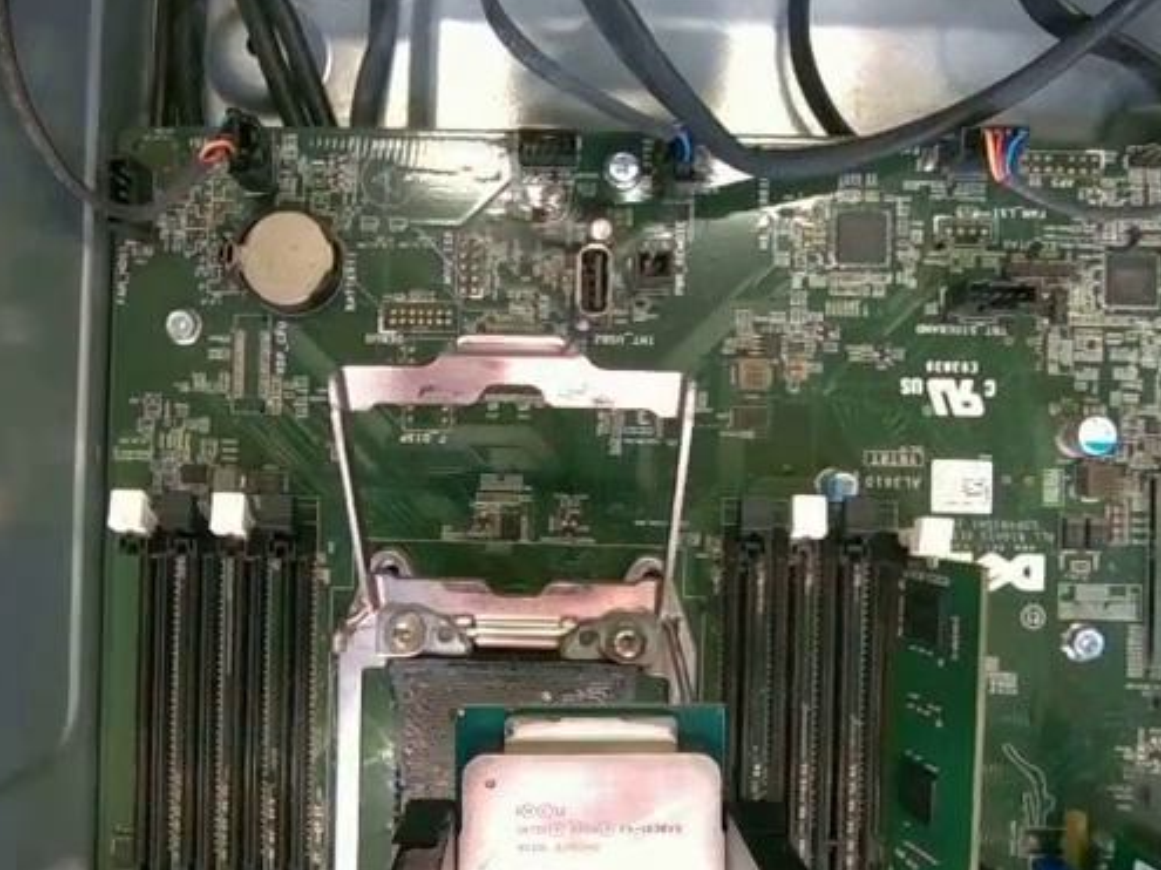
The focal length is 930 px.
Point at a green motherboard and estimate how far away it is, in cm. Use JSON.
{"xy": [904, 345], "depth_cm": 19.9}
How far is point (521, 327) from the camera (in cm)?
20.0
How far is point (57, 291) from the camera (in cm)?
18.5
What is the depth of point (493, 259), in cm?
20.1
